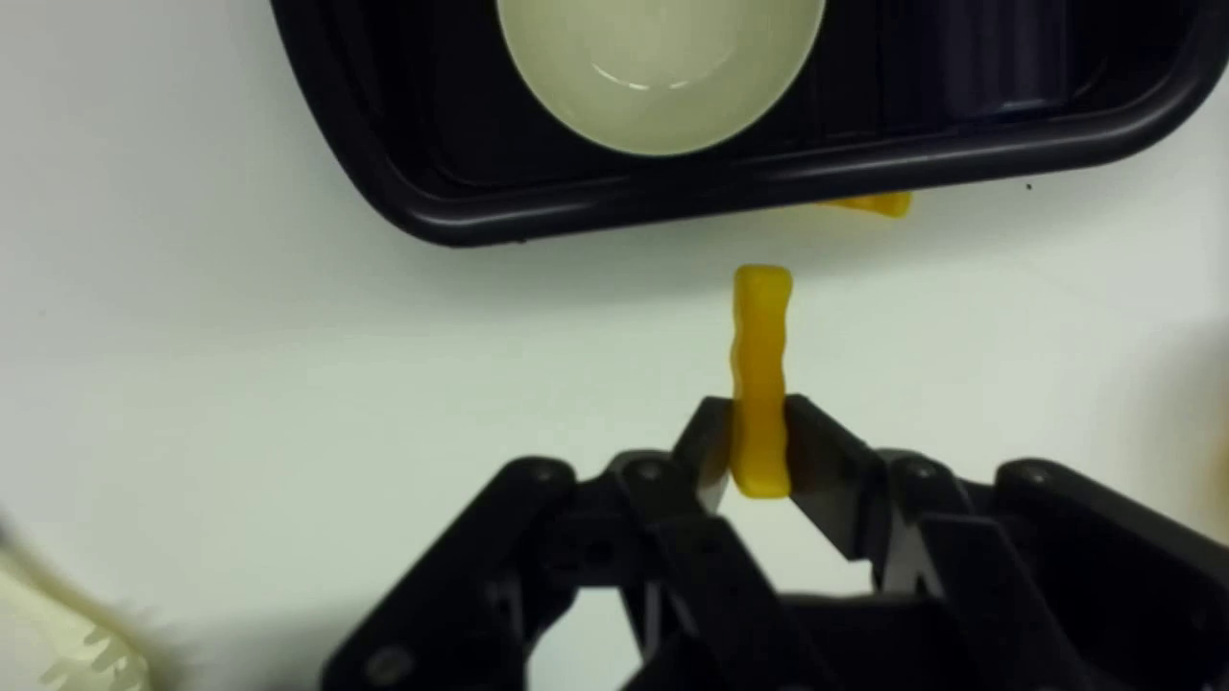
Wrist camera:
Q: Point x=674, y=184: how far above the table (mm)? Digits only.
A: 28
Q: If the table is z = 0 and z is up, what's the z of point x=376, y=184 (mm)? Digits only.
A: 28
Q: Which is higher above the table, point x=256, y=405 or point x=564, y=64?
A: point x=564, y=64
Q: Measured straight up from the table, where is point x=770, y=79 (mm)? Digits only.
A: 31
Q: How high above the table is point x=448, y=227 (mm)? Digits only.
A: 29
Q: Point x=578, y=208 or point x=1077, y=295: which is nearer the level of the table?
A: point x=1077, y=295
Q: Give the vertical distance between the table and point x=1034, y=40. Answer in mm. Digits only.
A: 32
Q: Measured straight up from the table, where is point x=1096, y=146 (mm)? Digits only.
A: 28
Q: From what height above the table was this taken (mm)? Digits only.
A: 228
